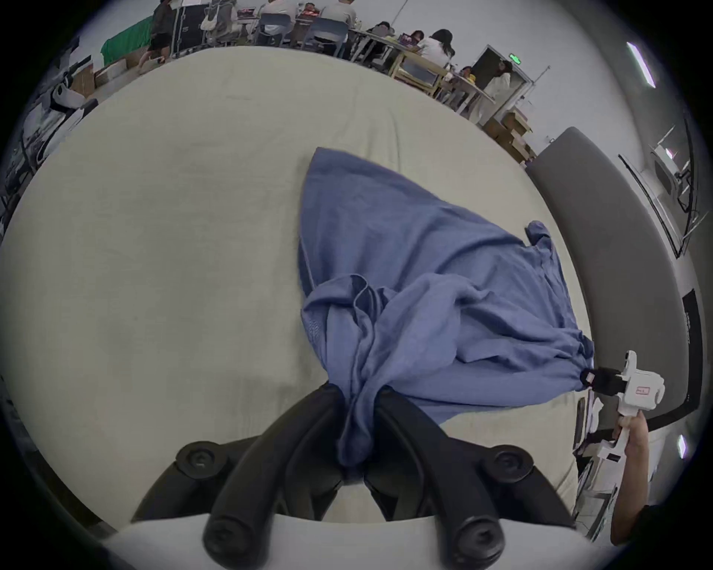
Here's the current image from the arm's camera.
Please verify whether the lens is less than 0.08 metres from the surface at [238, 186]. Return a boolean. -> False
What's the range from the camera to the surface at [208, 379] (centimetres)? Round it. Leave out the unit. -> 11
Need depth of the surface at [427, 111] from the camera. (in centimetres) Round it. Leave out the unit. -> 53
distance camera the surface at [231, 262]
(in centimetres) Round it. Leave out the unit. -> 15
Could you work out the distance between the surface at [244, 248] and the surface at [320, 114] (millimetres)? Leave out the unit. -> 290
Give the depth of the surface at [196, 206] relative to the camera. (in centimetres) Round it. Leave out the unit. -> 15
